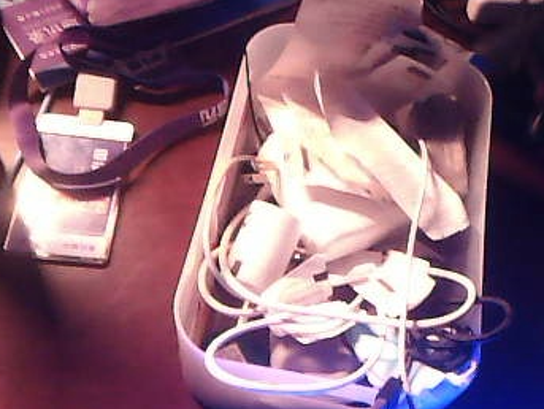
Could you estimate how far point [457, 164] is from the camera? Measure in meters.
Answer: 0.422 meters
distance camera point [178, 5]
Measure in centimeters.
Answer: 52.4 centimeters
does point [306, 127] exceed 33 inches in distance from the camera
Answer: No
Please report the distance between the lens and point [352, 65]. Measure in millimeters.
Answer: 424 millimeters
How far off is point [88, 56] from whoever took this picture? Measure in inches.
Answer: 20.1 inches
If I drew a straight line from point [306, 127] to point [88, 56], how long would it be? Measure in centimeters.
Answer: 18.2 centimeters
